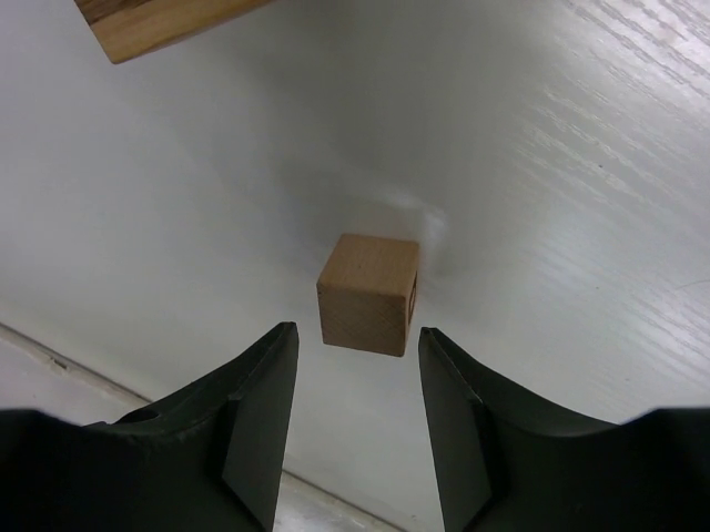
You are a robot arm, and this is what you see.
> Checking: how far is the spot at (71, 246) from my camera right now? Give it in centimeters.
Roughly 20.4cm
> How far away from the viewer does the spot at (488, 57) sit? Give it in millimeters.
Roughly 115mm
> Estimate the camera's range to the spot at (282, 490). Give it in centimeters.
Roughly 30.3cm
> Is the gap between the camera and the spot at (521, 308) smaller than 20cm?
Yes
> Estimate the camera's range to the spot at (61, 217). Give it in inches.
Roughly 7.6in
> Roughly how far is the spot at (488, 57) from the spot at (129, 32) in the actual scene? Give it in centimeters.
Roughly 9.1cm
